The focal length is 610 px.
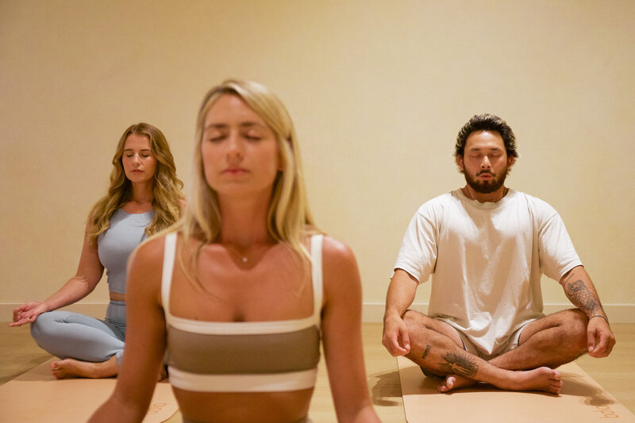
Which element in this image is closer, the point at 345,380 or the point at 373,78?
the point at 345,380

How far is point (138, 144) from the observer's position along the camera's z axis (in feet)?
8.89

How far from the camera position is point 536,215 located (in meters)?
2.60

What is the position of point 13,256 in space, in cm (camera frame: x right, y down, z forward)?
(-208, 31, 421)

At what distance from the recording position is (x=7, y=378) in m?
2.70

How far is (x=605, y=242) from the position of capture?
400 centimetres

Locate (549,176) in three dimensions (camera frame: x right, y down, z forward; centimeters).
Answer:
(152, -23, 400)

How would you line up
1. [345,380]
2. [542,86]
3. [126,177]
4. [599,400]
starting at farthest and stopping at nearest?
[542,86] → [126,177] → [599,400] → [345,380]

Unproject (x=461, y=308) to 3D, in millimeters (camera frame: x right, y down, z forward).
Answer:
(605, 407, 2574)

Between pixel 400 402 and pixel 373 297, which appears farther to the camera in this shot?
pixel 373 297

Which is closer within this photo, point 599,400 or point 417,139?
point 599,400

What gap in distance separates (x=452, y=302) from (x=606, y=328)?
0.60 metres

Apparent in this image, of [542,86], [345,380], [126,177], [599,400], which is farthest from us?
[542,86]

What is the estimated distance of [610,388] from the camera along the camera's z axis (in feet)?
8.33

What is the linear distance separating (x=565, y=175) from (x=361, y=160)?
52.5 inches

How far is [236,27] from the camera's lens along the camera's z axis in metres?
4.12

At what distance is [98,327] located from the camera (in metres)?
2.71

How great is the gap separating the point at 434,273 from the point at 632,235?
204 cm

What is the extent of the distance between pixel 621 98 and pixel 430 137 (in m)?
1.25

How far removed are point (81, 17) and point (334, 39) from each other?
5.67 feet

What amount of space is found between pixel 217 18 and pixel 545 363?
2998mm

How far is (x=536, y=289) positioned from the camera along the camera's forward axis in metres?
2.62

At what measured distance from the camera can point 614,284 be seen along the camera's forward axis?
401cm
